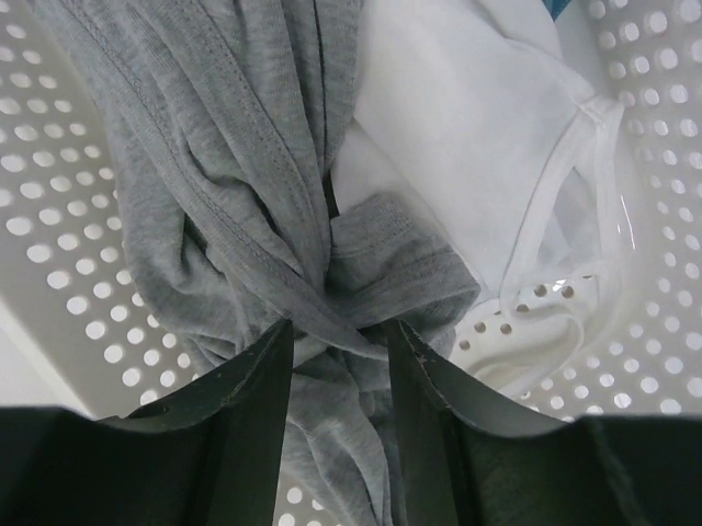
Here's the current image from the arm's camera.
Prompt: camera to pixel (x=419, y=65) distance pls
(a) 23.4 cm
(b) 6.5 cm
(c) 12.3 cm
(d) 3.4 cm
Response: c

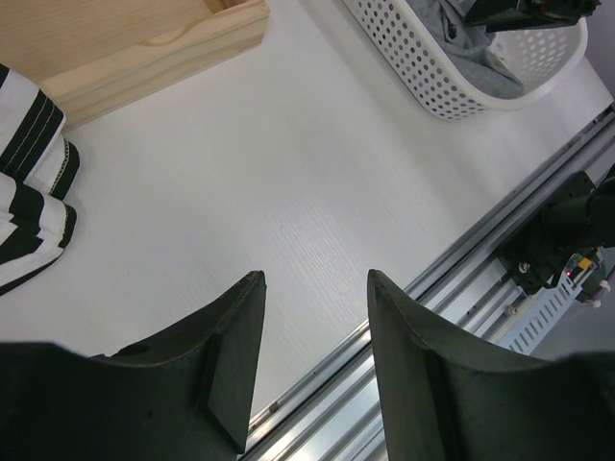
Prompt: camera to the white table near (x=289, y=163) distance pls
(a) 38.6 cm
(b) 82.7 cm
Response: a

